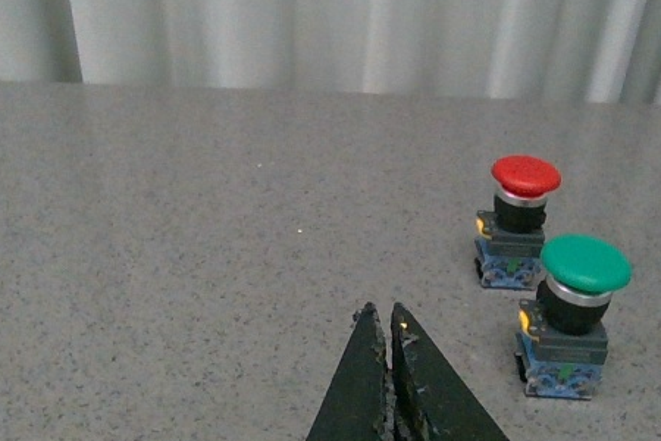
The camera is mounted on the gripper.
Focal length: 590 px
Looking at the red button at column 528, row 177 and the green button at column 582, row 262, the one further back is the red button.
A gripper closing on the red button at column 528, row 177 needs an opening of about 36 mm.
